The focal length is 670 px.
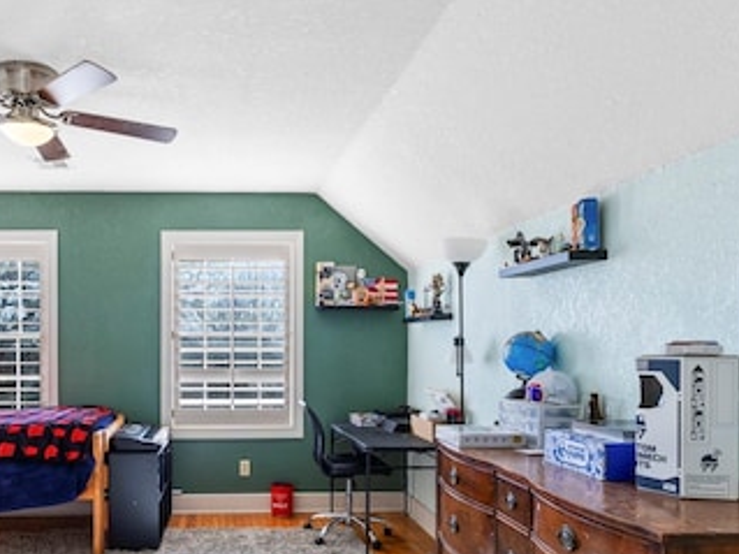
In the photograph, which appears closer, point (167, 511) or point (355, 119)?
point (355, 119)

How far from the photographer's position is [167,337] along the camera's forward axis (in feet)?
15.6

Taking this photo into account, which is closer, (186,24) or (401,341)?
(186,24)

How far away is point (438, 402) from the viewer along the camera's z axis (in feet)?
14.2

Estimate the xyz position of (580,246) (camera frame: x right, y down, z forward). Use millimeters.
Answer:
(794, -104, 2892)

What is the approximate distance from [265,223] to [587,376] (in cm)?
277

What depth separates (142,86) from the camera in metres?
2.95

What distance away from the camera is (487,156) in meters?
3.20

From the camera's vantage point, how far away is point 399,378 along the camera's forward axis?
5.18m

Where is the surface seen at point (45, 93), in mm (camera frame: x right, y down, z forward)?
(-1247, -708, 2473)

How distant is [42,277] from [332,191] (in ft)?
7.20

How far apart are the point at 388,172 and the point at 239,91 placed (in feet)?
3.67

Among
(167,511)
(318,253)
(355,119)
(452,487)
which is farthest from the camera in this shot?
(318,253)

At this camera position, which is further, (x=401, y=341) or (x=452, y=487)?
(x=401, y=341)

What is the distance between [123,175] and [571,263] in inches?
115

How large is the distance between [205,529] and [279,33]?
3.14m

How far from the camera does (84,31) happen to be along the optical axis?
2.41 metres

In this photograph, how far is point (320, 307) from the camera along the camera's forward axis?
5041 millimetres

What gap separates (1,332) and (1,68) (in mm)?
2640

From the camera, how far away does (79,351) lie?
15.2ft

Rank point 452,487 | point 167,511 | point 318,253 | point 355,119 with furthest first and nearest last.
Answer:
1. point 318,253
2. point 167,511
3. point 355,119
4. point 452,487

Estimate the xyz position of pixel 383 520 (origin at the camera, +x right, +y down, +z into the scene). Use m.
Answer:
(0.08, 1.71, 4.69)

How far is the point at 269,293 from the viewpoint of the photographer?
4.99 metres
